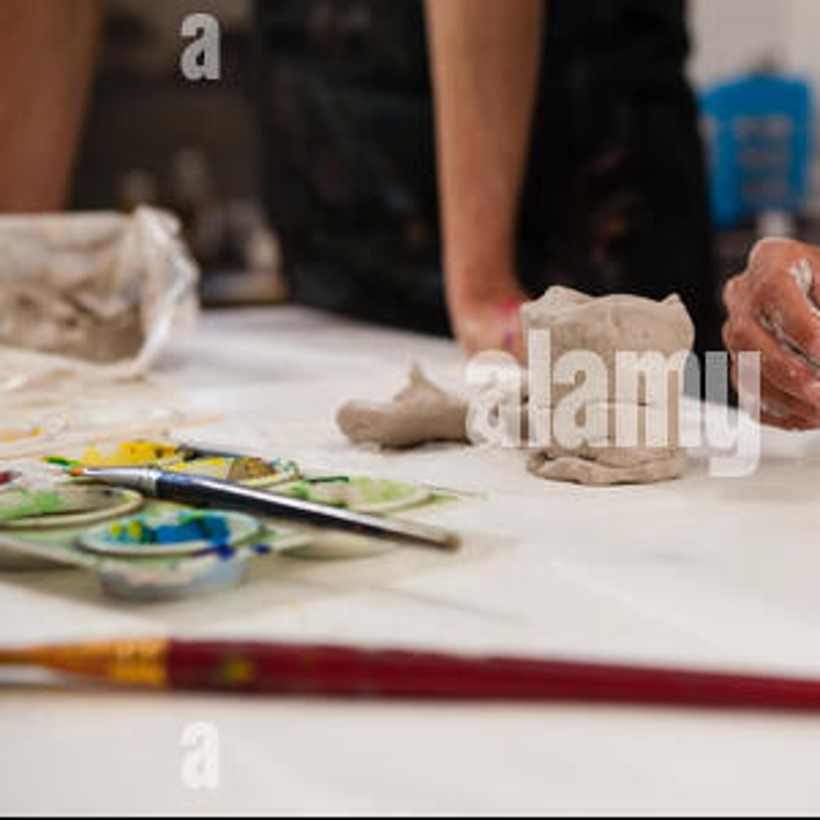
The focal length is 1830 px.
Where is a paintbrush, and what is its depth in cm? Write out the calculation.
Location: (265, 505)
Opposite edges: (74, 469), (459, 543)
Size in the image = sqrt((459 - 74)^2 + (543 - 469)^2) = 392 px
Actual size: about 15.0 cm
Distance from the camera = focal length * actual size / size in the image = 1830 * 15.0 / 392 = 70.0 cm
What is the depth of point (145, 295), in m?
1.095
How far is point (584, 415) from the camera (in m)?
0.793
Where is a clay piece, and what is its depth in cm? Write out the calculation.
Location: (617, 393)
Opposite edges: (600, 298), (617, 483)
Size in the image = sqrt((617 - 600)^2 + (483 - 298)^2) = 186 px
Actual size: about 8.0 cm
Distance from the camera = focal length * actual size / size in the image = 1830 * 8.0 / 186 = 78.7 cm
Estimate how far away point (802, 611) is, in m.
0.648
